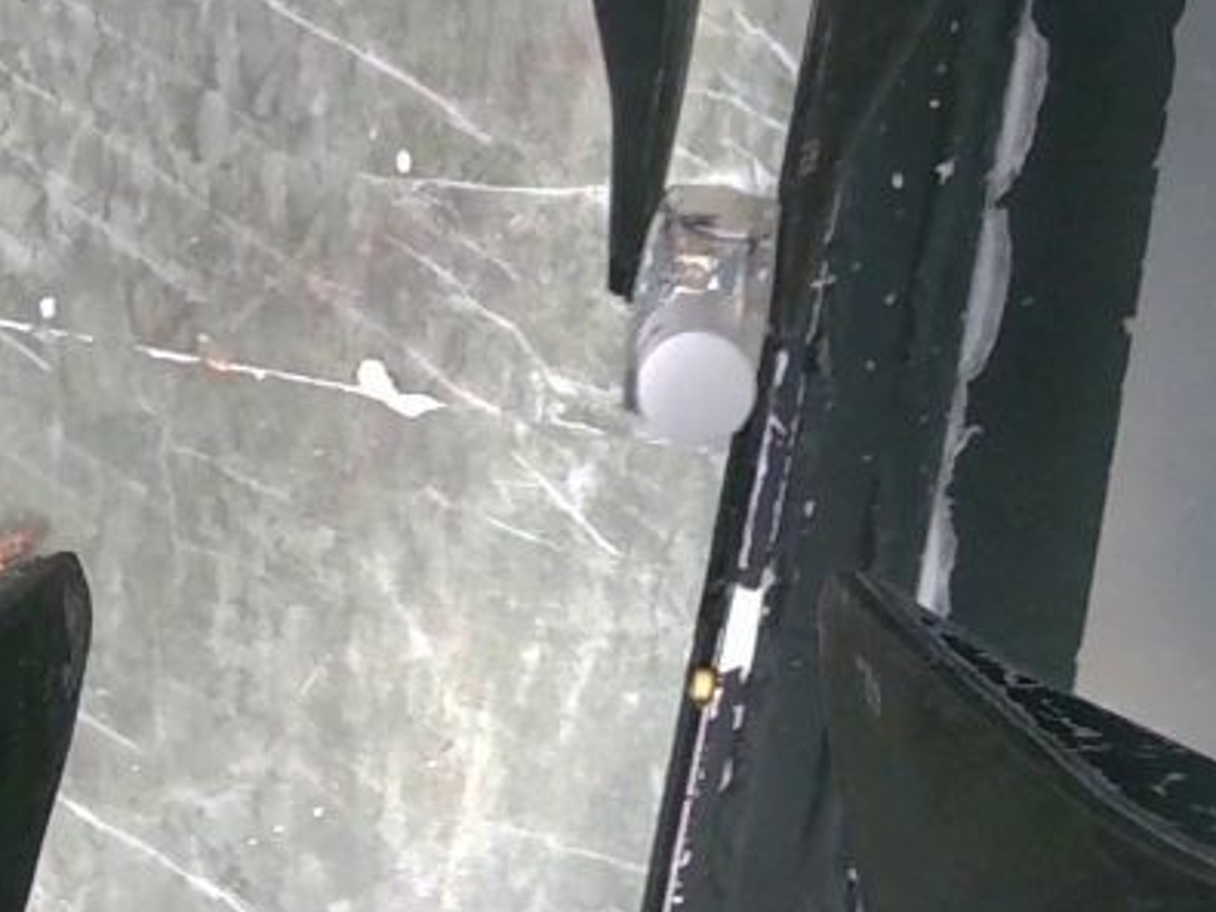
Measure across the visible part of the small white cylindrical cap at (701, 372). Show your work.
True span ≈ 1.6 cm
Opposite edges: (635, 372), (755, 372)
Apparent span = 755 - 635 = 120 px
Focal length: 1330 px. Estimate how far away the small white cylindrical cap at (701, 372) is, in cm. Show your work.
Depth = focal length * true span / apparent span = 1330 * 1.6 / 120 = 17.7 cm
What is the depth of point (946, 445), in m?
0.454
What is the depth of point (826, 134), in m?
0.189
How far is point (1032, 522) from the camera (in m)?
0.449
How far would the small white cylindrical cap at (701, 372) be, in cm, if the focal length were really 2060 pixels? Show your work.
Depth = focal length * true span / apparent span = 2060 * 1.6 / 120 = 27.5 cm
